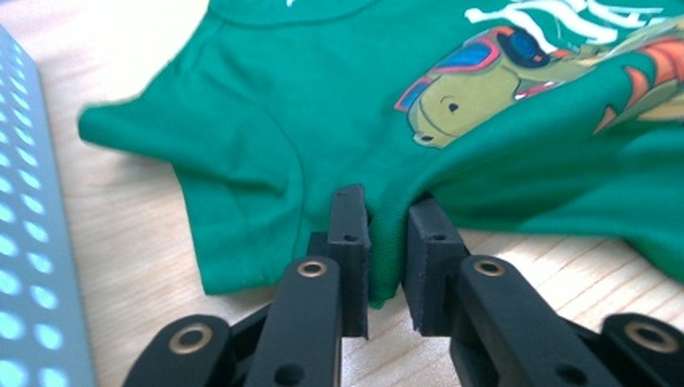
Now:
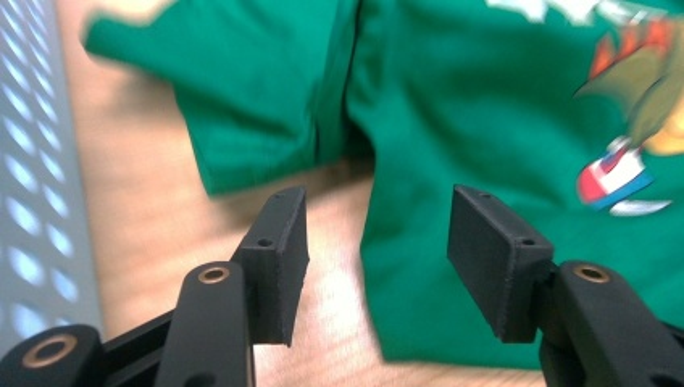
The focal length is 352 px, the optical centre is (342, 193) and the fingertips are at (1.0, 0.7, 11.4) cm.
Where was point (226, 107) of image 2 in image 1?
[222, 175]
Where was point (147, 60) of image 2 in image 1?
[133, 137]
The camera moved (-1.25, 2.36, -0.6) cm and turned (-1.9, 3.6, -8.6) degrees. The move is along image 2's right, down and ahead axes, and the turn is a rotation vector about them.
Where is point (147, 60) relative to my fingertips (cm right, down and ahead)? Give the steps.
Same point in image 1: (133, 137)
Lens distortion: small
With the camera's turn undone = (133, 137) rotated by (1.9, -3.6, 8.6) degrees = (113, 89)
Disparity in x = 113 - 147 = -34 px
Pixels from centre = 113 - 342 = -229 px
Depth = (focal length * move right - pixels from centre * move ahead) / disparity = (352 * (-1.25) - (-229) * (-0.6)) / (-34) = (-440 - 137.4) / (-34) = -577.4 / (-34) = 17.0 cm
Right of the camera = (x - centre x) * depth / focal length = (147 - 342) * 17.0 / 352 = -9.4 cm
Down from the camera = (y - centre y) * depth / focal length = (60 - 193) * 17.0 / 352 = -6.4 cm
Offset = (right, down, depth) - fingertips = (-9.4, -6.4, 17.0) - (1.0, 0.7, 11.4) = (-10.4, -7.1, 5.6) cm
Is that point where the fingertips would close? no
